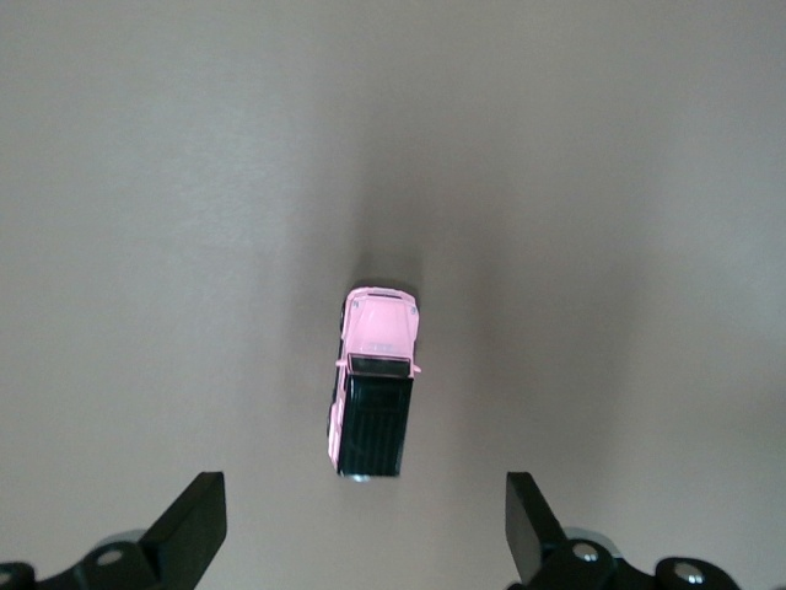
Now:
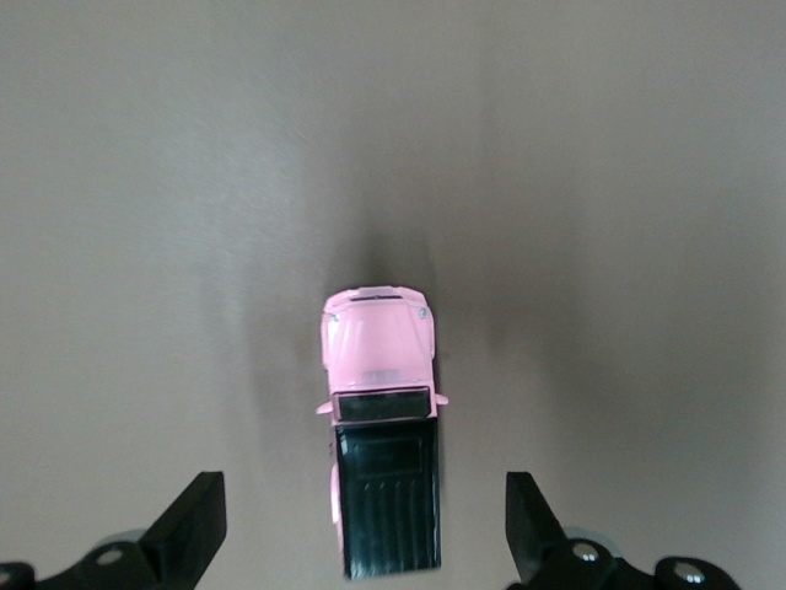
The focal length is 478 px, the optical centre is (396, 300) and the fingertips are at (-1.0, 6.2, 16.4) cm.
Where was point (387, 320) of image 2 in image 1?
[390, 312]
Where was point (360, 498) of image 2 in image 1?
[356, 422]
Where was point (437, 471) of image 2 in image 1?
[408, 412]
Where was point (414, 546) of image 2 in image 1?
[385, 459]
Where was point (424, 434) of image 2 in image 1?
[403, 387]
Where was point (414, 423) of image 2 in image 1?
[398, 380]
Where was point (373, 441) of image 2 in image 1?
[370, 387]
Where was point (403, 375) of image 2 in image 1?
[394, 349]
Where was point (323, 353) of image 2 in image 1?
[344, 325]
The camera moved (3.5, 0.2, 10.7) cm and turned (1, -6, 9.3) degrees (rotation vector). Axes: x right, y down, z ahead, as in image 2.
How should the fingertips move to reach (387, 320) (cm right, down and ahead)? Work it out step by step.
In image 1: (390, 312)
Lens distortion: small
Without the rotation = (390, 312) rotated by (-1, 6, -9.3) degrees = (443, 317)
Parallax in x = 443 − 387 = 56 px
Pixels from centre = 443 − 396 = 47 px
Depth = (focal length × move right − pixels from centre × move ahead) ÷ parallax = (478 × 3.5 − 47 × 10.7) ÷ 56 = (1673 − 502.9) ÷ 56 = 1170.1 ÷ 56 = 20.9 cm
Right of the camera = (x − centre x) × depth ÷ focal length = (387 − 396) × 20.9 ÷ 478 = -0.4 cm
Down from the camera = (y − centre y) × depth ÷ focal length = (320 − 300) × 20.9 ÷ 478 = 0.9 cm
From the fingertips = (right, down, depth) − fingertips = (-0.4, 0.9, 20.9) − (-1.0, 6.2, 16.4) = (0.6, -5.3, 4.5) cm
Would closing now pinch that exact spot? no
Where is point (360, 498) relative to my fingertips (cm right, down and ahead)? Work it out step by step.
In image 1: (356, 422)
Lens distortion: small
Without the rotation = (356, 422) rotated by (-1, 6, -9.3) degrees = (427, 432)
Parallax in x = 427 − 360 = 67 px
Pixels from centre = 427 − 396 = 31 px
Depth = (focal length × move right − pixels from centre × move ahead) ÷ parallax = (478 × 3.5 − 31 × 10.7) ÷ 67 = (1673 − 331.7) ÷ 67 = 1341.3 ÷ 67 = 20.0 cm
Right of the camera = (x − centre x) × depth ÷ focal length = (360 − 396) × 20.0 ÷ 478 = -1.5 cm
Down from the camera = (y − centre y) × depth ÷ focal length = (498 − 300) × 20.0 ÷ 478 = 8.3 cm
From the fingertips = (right, down, depth) − fingertips = (-1.5, 8.3, 20.0) − (-1.0, 6.2, 16.4) = (-0.5, 2.1, 3.6) cm
Would closing now pinch that exact spot? no
